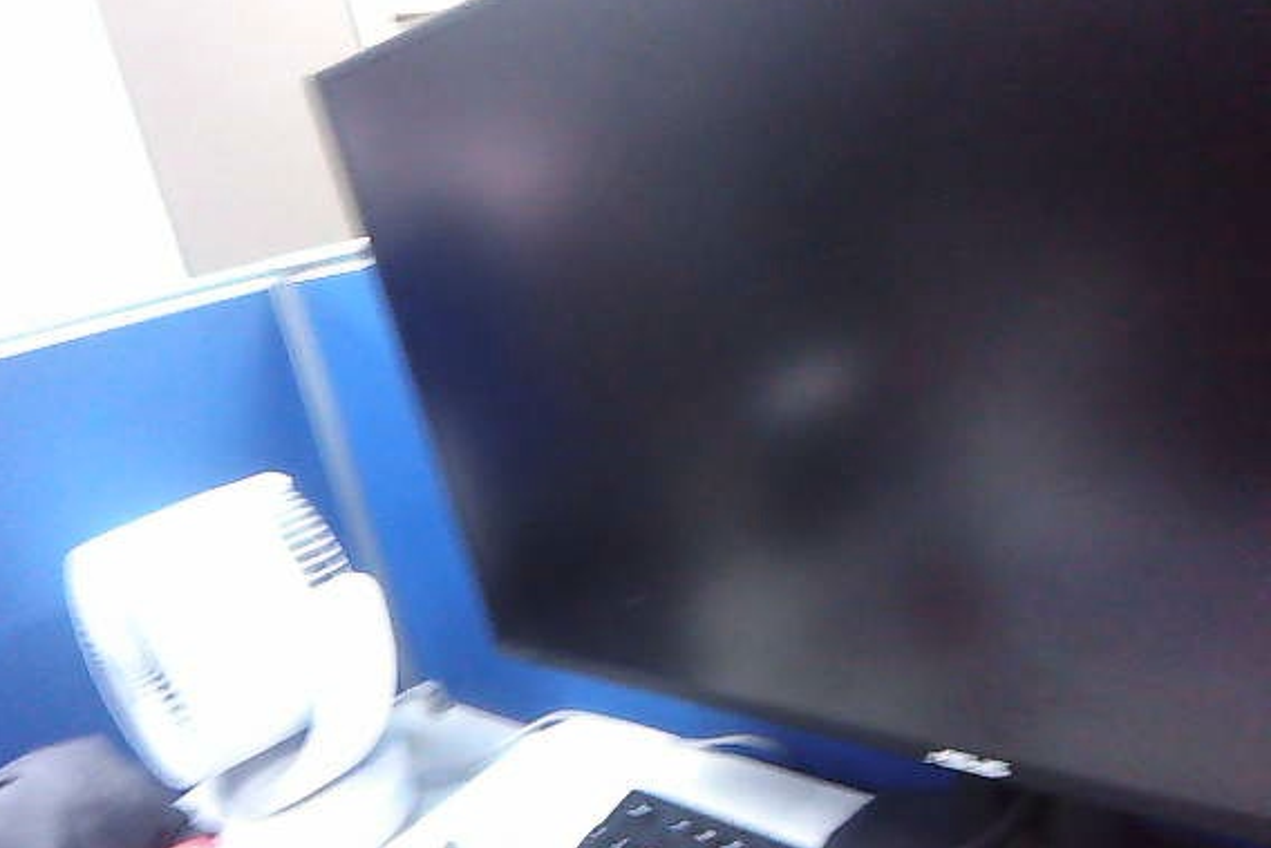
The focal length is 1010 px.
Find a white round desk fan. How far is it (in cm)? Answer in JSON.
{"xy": [238, 647], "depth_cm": 69.7}
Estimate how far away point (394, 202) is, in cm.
54.6
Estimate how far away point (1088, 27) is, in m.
0.297
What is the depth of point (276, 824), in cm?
76.9
